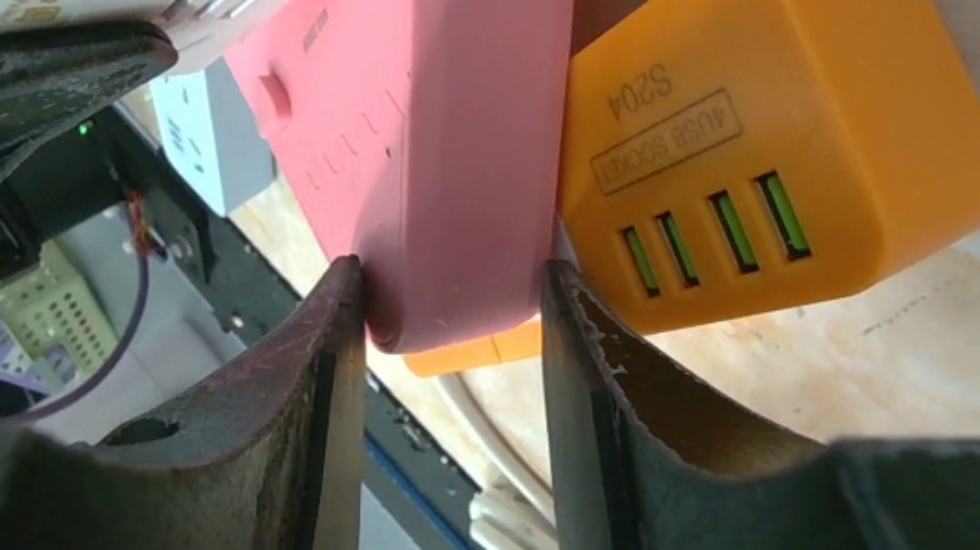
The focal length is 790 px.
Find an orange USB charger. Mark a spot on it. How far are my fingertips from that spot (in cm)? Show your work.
Where the fingertips would meet: pixel (467, 272), depth ≈ 14.9 cm
Orange USB charger: pixel (787, 156), depth ≈ 10.1 cm
Forward = object depth − fingertip depth = 10.1 − 14.9 = -4.8 cm
Right of the fingertips ≈ 4.2 cm
Down from the fingertips ≈ -2.1 cm
Distance = √(forward² + right² + down²) = √((-4.8)² + 4.2² + (-2.1)²) = 6.7 cm
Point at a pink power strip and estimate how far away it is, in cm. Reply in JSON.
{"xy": [404, 66], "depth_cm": 11.5}
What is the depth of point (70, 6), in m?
0.101
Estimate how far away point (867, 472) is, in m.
0.033
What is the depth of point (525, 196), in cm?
13.2
